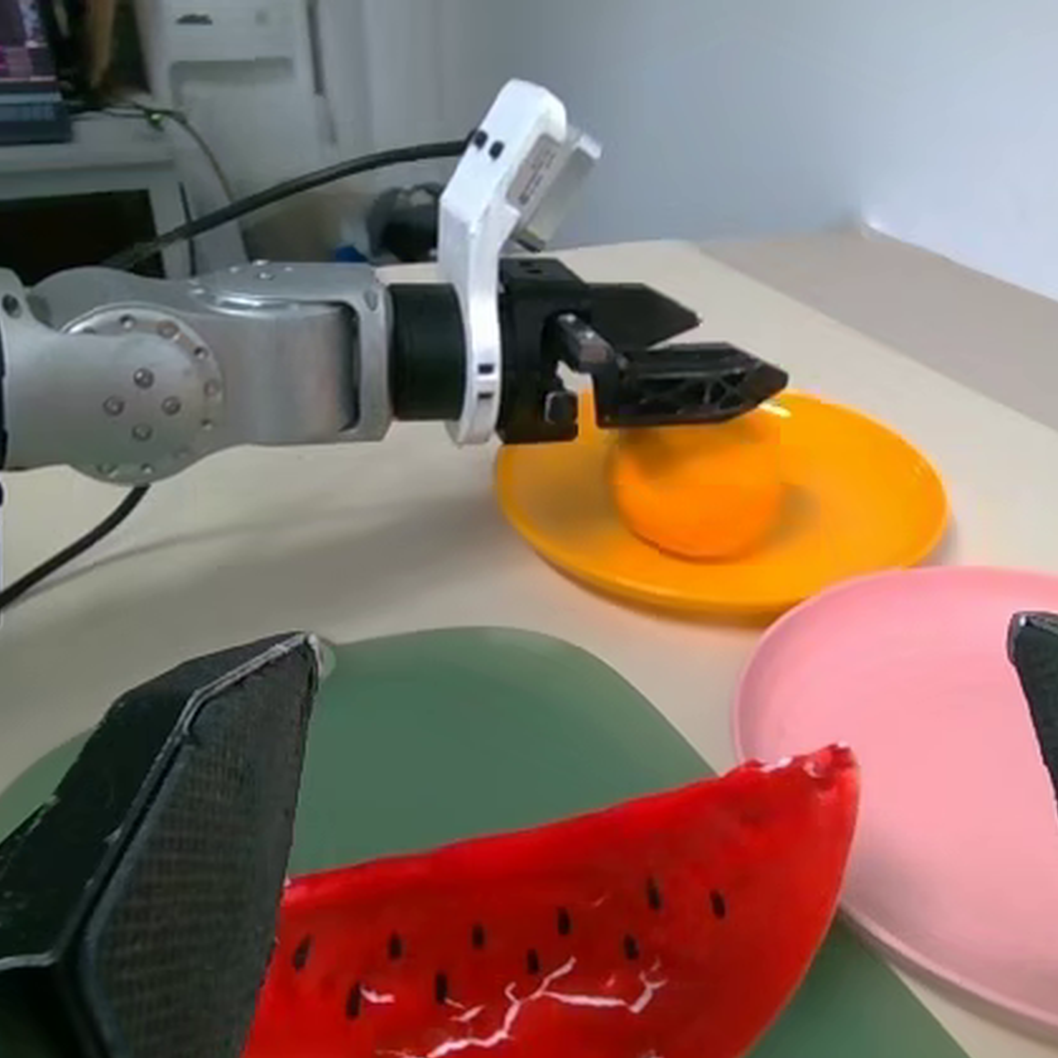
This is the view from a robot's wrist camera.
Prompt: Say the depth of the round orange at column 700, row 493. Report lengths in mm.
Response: approximately 390 mm

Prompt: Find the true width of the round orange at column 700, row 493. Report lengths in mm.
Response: approximately 70 mm

